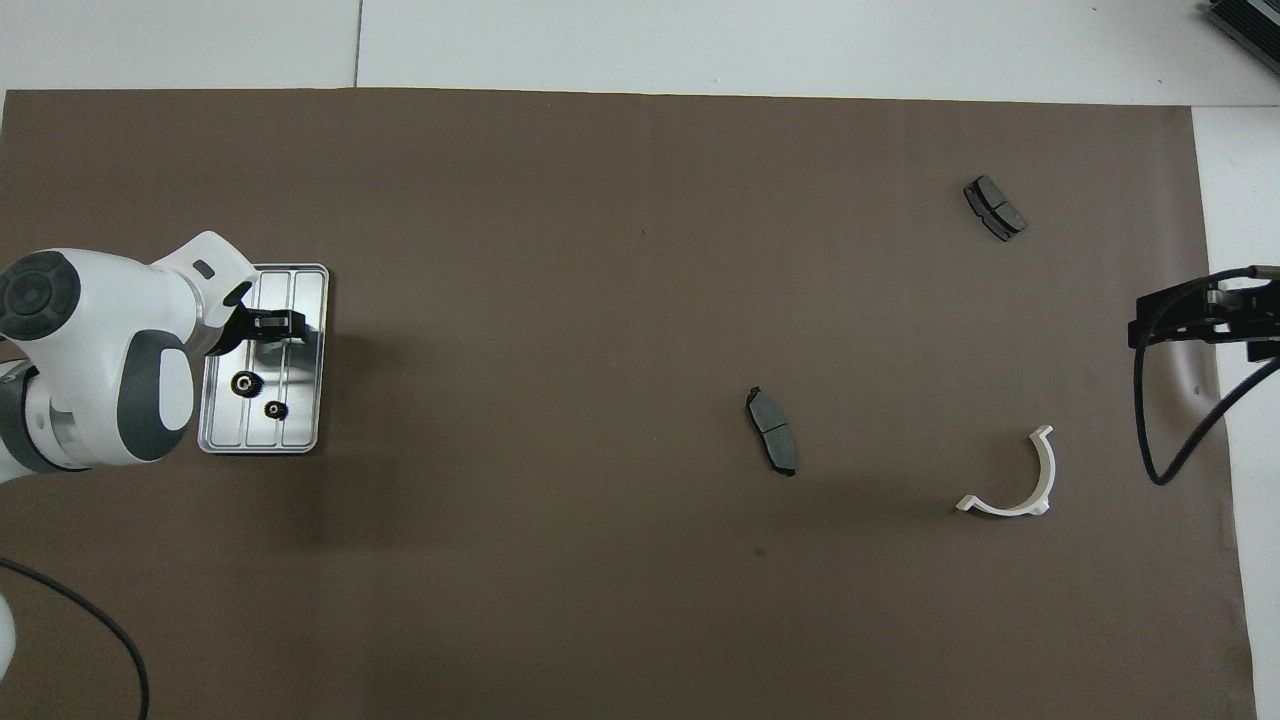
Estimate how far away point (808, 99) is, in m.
0.931
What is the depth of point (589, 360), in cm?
88.3
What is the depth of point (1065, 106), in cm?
93.3
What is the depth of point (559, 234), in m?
0.900
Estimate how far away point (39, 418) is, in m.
0.540
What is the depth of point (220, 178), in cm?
90.9
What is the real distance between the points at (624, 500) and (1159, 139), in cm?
86.7
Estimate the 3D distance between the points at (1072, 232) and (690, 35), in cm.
57.6
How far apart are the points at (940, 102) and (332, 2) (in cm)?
84.8
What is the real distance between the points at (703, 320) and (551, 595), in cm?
39.4
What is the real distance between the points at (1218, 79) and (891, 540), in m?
0.783
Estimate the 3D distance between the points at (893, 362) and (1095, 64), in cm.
51.2
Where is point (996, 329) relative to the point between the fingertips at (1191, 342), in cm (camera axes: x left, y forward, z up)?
-2.9, 35.0, 2.6
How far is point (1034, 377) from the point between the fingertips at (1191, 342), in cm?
35.4
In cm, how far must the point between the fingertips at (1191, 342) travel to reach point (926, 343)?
35.5
